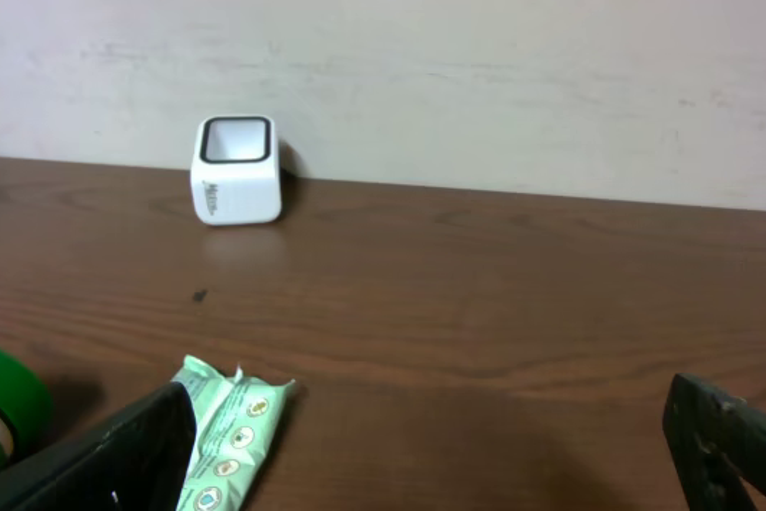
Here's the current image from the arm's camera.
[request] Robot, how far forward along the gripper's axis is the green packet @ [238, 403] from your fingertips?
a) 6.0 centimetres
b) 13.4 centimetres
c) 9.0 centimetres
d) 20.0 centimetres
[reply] b)
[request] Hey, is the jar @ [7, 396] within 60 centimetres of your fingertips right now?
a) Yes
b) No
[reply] a)
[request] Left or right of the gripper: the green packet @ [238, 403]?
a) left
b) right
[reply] a)
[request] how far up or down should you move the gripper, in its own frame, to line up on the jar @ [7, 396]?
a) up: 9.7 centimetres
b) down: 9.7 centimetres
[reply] b)
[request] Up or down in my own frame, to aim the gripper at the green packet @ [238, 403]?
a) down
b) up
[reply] a)
